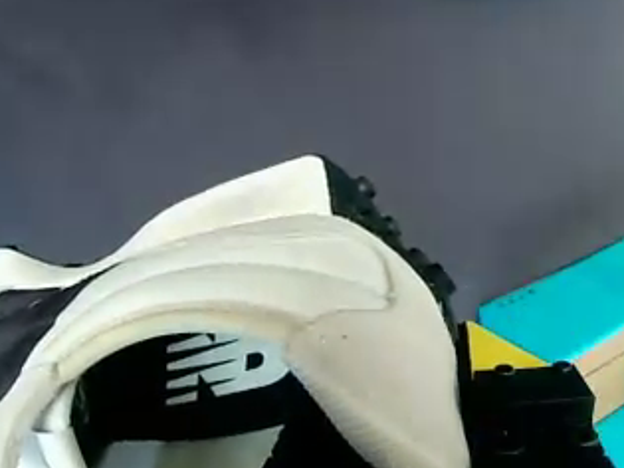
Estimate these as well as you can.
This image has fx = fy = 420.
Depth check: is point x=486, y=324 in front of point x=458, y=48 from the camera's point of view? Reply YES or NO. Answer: NO.
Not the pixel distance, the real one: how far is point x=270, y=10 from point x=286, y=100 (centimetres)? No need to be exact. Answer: Approx. 8 centimetres.
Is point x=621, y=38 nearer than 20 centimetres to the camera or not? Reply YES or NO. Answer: NO.
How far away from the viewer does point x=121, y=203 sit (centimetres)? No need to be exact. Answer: Approx. 38 centimetres.
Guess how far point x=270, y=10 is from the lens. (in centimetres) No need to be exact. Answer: Approx. 33 centimetres.
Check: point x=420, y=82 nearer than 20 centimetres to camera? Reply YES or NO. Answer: NO.
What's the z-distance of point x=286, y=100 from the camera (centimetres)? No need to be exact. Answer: Approx. 36 centimetres.
